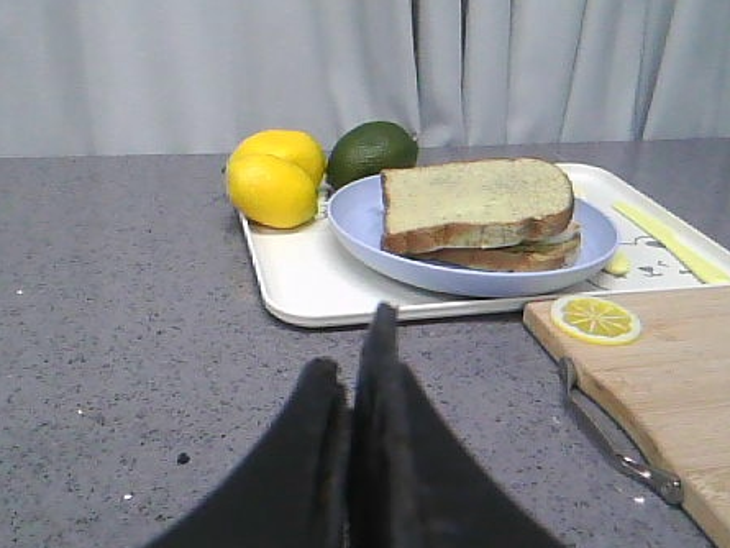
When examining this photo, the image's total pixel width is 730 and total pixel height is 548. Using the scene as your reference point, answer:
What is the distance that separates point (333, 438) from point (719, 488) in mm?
346

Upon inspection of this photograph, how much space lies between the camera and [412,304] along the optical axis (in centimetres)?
56.3

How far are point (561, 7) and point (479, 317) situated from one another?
44.9 centimetres

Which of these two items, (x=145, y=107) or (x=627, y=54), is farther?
(x=627, y=54)

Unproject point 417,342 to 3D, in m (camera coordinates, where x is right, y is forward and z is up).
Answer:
(0.034, 0.522, -0.044)

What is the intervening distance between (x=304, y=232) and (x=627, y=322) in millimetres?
269

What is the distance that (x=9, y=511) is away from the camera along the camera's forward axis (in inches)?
14.79

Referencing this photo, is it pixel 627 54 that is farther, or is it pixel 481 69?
pixel 627 54

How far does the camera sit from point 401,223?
57.6 cm

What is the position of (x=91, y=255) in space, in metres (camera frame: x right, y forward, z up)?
(-0.206, 0.607, 0.014)

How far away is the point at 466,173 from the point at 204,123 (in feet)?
1.022

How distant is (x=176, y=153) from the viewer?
32.19 inches

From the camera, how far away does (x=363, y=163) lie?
2.295ft

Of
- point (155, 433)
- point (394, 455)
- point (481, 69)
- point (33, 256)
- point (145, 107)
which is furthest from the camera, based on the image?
point (481, 69)

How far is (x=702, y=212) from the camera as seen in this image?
2.488ft

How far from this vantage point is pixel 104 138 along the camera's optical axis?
791 millimetres

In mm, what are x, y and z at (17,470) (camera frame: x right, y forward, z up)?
(-169, 400, -95)

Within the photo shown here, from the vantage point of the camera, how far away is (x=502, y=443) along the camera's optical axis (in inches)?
17.22

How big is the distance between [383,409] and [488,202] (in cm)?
49.5

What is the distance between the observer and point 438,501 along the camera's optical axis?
0.267 ft

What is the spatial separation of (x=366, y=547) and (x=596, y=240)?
21.79 inches

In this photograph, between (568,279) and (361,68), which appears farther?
(361,68)

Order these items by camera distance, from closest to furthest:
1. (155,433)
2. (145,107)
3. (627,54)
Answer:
(155,433), (145,107), (627,54)
